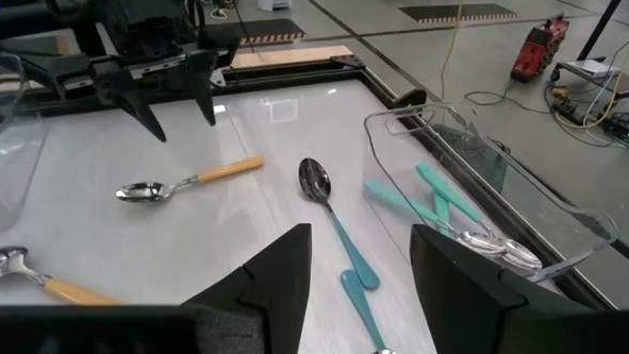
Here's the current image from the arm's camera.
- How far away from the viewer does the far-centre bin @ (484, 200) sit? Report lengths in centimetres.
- It's roughly 47.2 centimetres from the lens.
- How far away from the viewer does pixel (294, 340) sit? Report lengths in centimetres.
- It's roughly 8.8 centimetres from the lens.
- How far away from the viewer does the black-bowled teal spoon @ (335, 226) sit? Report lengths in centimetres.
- It's roughly 43.8 centimetres from the lens.
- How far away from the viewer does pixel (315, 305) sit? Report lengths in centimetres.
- It's roughly 35.7 centimetres from the lens.
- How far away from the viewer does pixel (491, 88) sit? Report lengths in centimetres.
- It's roughly 266.2 centimetres from the lens.
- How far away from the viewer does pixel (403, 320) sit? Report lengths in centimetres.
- It's roughly 34.9 centimetres from the lens.
